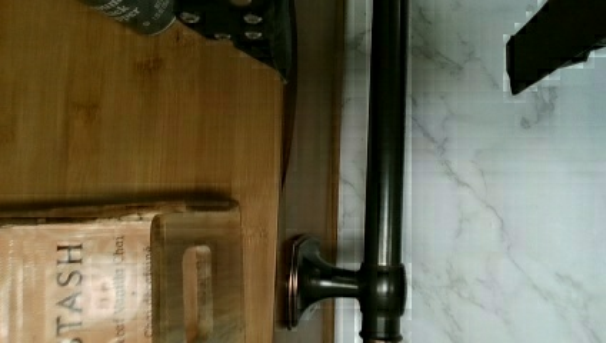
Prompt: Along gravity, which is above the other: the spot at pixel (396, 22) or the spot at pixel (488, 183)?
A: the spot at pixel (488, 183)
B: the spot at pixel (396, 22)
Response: B

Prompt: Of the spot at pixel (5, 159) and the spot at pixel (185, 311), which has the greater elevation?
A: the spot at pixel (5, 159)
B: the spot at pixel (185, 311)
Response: B

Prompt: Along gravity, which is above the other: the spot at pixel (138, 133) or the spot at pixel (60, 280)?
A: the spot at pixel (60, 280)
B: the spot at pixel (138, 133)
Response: A

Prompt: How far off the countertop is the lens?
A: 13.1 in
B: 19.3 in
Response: A

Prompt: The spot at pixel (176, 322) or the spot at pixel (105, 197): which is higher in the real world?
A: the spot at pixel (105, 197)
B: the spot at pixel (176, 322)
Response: B

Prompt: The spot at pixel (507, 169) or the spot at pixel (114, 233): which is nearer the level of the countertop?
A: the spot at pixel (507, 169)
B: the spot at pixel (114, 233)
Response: A

